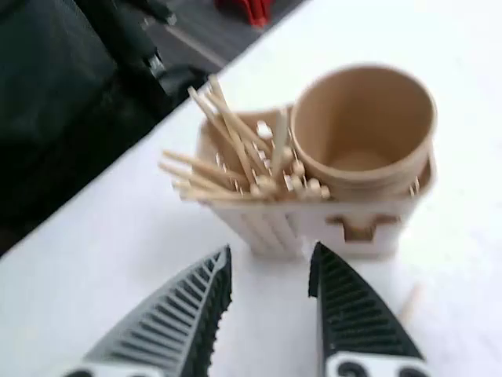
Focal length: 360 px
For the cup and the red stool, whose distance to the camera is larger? In terms of distance to the camera, between the cup and the red stool the larger belongs to the red stool.
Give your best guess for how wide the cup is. The true width of the cup is 6.6 cm.
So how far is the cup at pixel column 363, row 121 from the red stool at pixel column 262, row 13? Going straight from the cup at pixel column 363, row 121 to the red stool at pixel column 262, row 13 covers 130.3 cm.
